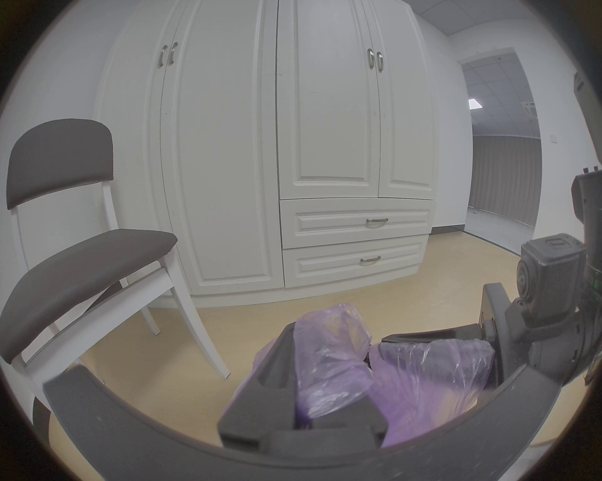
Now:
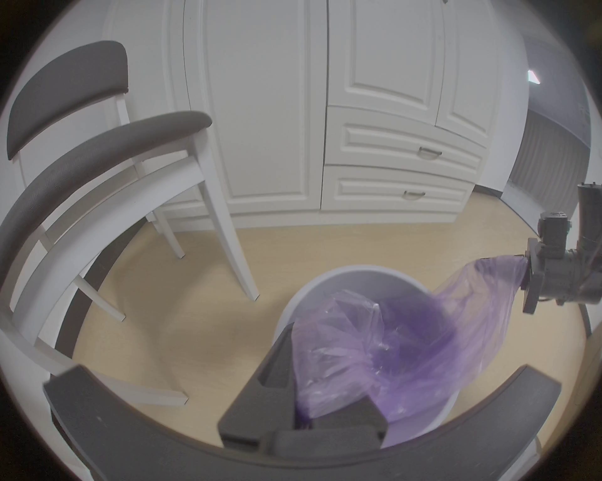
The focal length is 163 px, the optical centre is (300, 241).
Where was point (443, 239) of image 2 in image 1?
[408, 293]
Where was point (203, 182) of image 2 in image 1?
[173, 288]
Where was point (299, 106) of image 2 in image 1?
[256, 203]
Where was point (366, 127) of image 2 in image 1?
[315, 213]
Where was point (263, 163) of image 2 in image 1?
[229, 251]
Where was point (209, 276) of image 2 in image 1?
[183, 354]
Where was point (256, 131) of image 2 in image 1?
[221, 224]
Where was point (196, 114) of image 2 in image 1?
[166, 234]
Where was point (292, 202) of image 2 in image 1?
[258, 283]
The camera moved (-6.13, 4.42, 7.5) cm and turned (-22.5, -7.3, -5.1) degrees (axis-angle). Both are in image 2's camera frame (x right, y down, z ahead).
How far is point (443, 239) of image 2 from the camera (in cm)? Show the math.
Same point in image 1: (408, 293)
Lens distortion: too large to triangulate
Depth by eye ≈ 61.3 cm
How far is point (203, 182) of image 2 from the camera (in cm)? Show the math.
Same point in image 1: (173, 288)
Lens distortion: too large to triangulate
Depth by eye ≈ 20.5 cm
